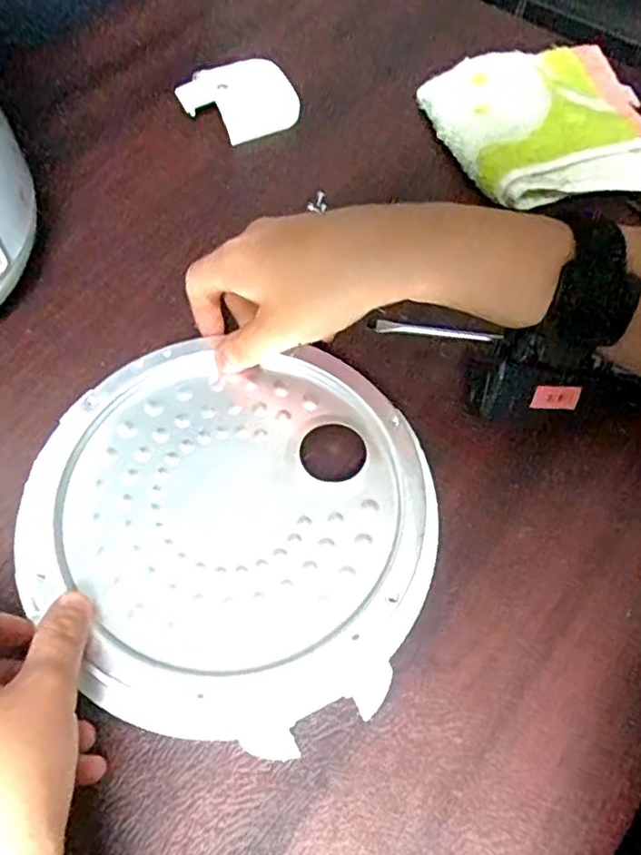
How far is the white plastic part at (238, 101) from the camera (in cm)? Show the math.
Endpoints: (187, 114), (290, 81)
Physical size ≈ 7.7 cm
Size in the image = √((290 − 187)² + (114 − 81)²) = 108 px
Focal length ≈ 660 px
Depth = focal length × physical size ÷ size in the image = 660 × 7.7 ÷ 108 = 47.1 cm
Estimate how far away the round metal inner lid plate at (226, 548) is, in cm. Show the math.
Endpoints: (13, 543), (439, 543)
Physical size ≈ 20.5 cm
Size in the image = 439 − 13 = 426 px
Depth = focal length × physical size ÷ size in the image = 660 × 20.5 ÷ 426 = 31.8 cm
